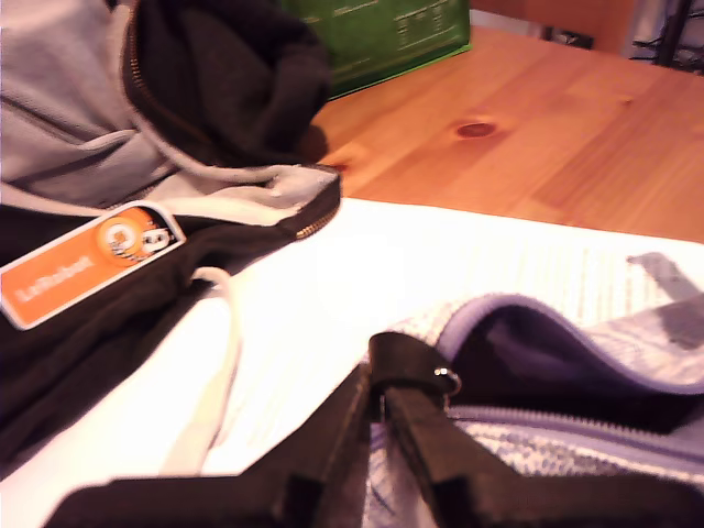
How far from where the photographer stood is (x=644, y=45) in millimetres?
1009

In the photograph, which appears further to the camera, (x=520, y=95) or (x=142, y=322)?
(x=520, y=95)

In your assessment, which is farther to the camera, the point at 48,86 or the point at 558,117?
the point at 558,117

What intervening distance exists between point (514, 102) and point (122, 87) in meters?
0.277

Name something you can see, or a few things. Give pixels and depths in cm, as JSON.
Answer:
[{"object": "orange label", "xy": [92, 264], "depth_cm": 28.8}]

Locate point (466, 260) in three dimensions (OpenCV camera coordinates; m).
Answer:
(0.060, -0.006, 0.276)

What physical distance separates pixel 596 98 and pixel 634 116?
3.4 cm

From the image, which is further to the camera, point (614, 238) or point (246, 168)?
point (246, 168)

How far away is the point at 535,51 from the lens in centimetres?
44.4

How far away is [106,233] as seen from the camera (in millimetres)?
290

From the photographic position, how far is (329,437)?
0.091 m

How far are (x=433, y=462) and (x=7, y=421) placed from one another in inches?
8.68

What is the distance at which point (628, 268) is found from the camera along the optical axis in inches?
10.18

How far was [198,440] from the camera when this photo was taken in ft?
0.709

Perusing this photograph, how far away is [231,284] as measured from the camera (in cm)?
27.1

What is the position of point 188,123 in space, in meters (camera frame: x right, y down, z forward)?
(-0.110, -0.094, 0.321)

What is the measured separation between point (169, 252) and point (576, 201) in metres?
0.245

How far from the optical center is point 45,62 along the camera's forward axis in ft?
0.901
